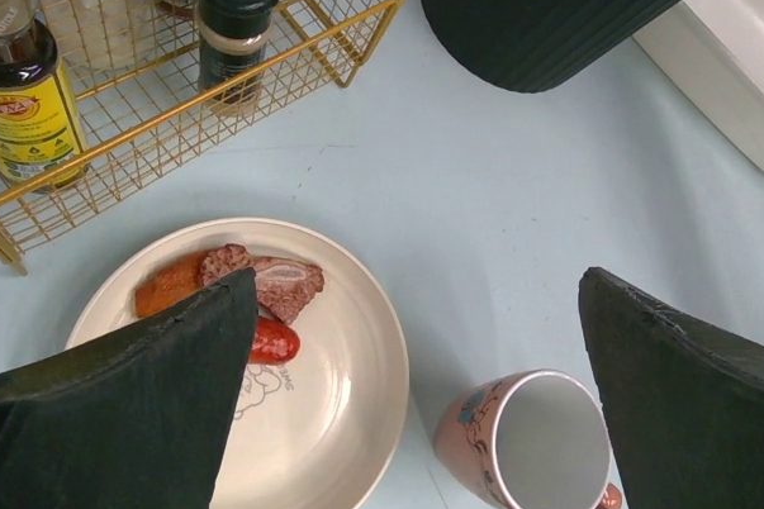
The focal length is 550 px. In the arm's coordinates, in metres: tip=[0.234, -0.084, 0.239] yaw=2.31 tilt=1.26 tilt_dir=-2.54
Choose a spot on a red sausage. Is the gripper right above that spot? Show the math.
Red sausage: at (275, 347)
Going straight down, the gripper lands at: (286, 355)
Gap right in the picture ≈ -0.008 m
Gap up in the picture ≈ 0.005 m
Picture right, in the arm's axes = (cos(yaw), sin(yaw)) = (cos(2.31), sin(2.31)) = (-0.674, 0.739)
Picture up, in the arm's axes = (-sin(yaw), cos(yaw)) = (-0.739, -0.674)
Move = gap right × picture right + gap up × picture up = -0.008 × (-0.674, 0.739) + 0.005 × (-0.739, -0.674) = (0.002, -0.009) m
New position = tip + move = (0.234, -0.084) + (0.002, -0.009) = (0.236, -0.093) m
Length of the move = √(0.002² + (-0.009)²) = 0.009 m
Lined up (within 0.02 m)? 0.009 < 0.02, so yes
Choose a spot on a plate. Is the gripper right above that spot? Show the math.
Plate: at (323, 404)
Going straight down, the gripper lands at: (286, 355)
Gap right in the picture ≈ 0.030 m
Gap up in the picture ≈ -0.027 m
Picture right, in the arm's axes = (cos(yaw), sin(yaw)) = (cos(2.31), sin(2.31)) = (-0.674, 0.739)
Picture up, in the arm's axes = (-sin(yaw), cos(yaw)) = (-0.739, -0.674)
Move = gap right × picture right + gap up × picture up = 0.030 × (-0.674, 0.739) + (-0.027) × (-0.739, -0.674) = (0.000, 0.040) m
New position = tip + move = (0.234, -0.084) + (0.000, 0.040) = (0.234, -0.044) m
Length of the move = √(0.000² + 0.040²) = 0.040 m
Lined up (within 0.02 m)? 0.040 ≥ 0.02, so no
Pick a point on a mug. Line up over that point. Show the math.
Mug: at (521, 437)
Going straight down, the gripper lands at: (286, 355)
Gap right in the picture ≈ 0.159 m
Gap up in the picture ≈ -0.049 m
Picture right, in the arm's axes = (cos(yaw), sin(yaw)) = (cos(2.31), sin(2.31)) = (-0.674, 0.739)
Picture up, in the arm's axes = (-sin(yaw), cos(yaw)) = (-0.739, -0.674)
Move = gap right × picture right + gap up × picture up = 0.159 × (-0.674, 0.739) + (-0.049) × (-0.739, -0.674) = (-0.071, 0.151) m
New position = tip + move = (0.234, -0.084) + (-0.071, 0.151) = (0.163, 0.067) m
Length of the move = √((-0.071)² + 0.151²) = 0.167 m
Lined up before moving (within 0.02 m)? 0.167 ≥ 0.02, so no
